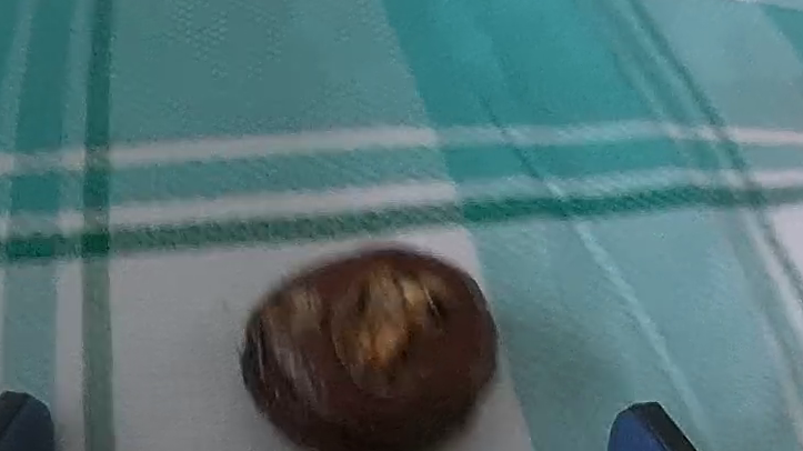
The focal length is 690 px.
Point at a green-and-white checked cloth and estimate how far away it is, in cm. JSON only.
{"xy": [226, 99], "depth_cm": 16.1}
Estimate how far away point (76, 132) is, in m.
0.150
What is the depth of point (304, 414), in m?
0.106
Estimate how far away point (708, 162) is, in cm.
17.2
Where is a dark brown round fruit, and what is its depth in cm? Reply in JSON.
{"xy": [370, 354], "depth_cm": 10.6}
